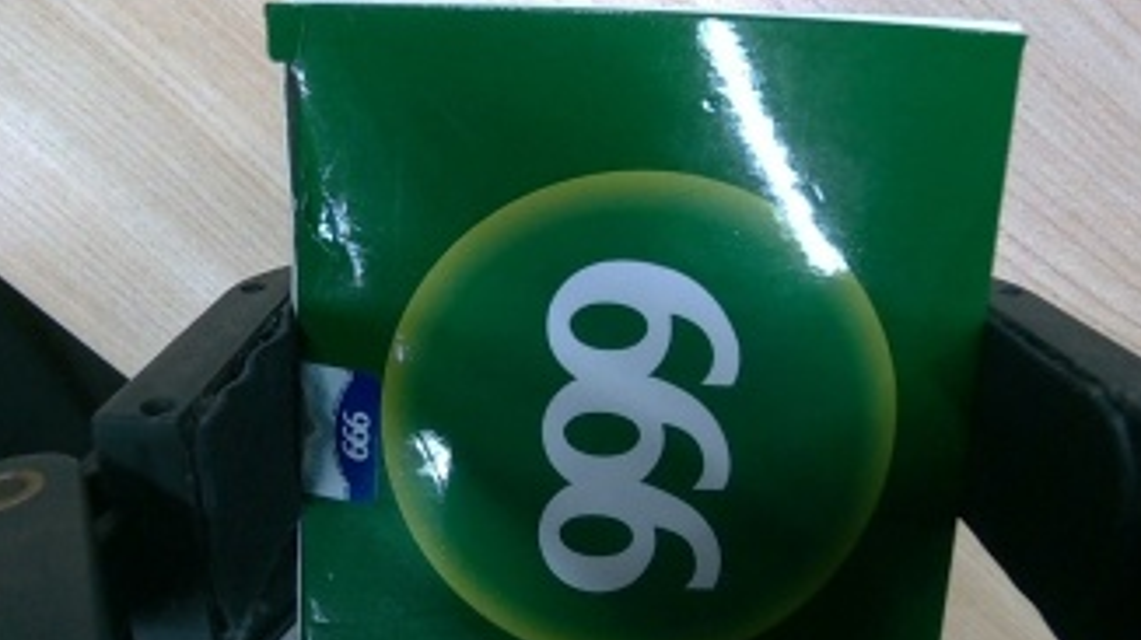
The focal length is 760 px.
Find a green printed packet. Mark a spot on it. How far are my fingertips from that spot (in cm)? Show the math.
Where the fingertips would meet: at (608, 299), depth ≈ 11.2 cm
Green printed packet: at (649, 208), depth ≈ 7.6 cm
Forward = object depth - fingertip depth = 7.6 - 11.2 = -3.6 cm
Right of the fingertips ≈ 0.1 cm
Down from the fingertips ≈ -1.1 cm
Distance = √(forward² + right² + down²) = √((-3.6)² + 0.1² + (-1.1)²) = 3.8 cm
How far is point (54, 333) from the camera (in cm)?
16.8
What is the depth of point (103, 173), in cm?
15.6
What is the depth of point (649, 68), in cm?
7.3
